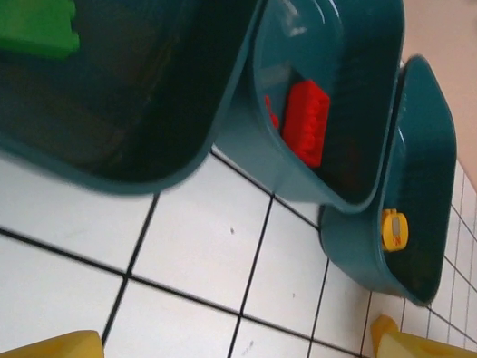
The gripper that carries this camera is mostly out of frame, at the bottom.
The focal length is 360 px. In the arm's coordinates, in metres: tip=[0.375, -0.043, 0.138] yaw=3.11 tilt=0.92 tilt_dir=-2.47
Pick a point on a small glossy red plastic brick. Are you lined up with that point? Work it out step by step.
Small glossy red plastic brick: at (307, 102)
Where the gripper would land if lowered vertically: (63, 298)
Gap right in the image ≈ 0.179 m
Gap up in the image ≈ 0.147 m
Image right, in the arm's axes = (cos(yaw), sin(yaw)) = (cos(3.11), sin(3.11)) = (-1.000, 0.032)
Image up, in the arm's axes = (-sin(yaw), cos(yaw)) = (-0.032, -1.000)
Move = gap right · image right + gap up · image up = 0.179 · (-1.000, 0.032) + 0.147 · (-0.032, -1.000) = (-0.184, -0.141) m
New position = tip + move = (0.375, -0.043) + (-0.184, -0.141) = (0.191, -0.184) m
Length of the move = √((-0.184)² + (-0.141)²) = 0.232 m
Lined up (within 0.02 m)? 0.232 ≥ 0.02, so no
